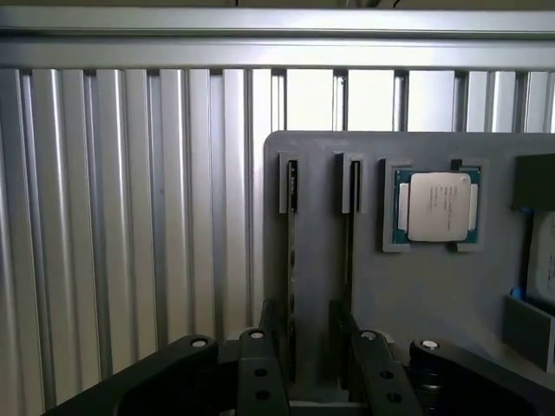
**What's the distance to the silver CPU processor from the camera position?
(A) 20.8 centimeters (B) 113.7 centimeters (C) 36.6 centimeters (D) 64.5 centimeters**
(A) 20.8 centimeters

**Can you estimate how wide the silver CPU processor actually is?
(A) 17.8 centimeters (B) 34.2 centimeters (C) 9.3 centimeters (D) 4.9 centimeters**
(D) 4.9 centimeters

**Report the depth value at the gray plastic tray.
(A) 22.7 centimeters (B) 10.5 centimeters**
(A) 22.7 centimeters

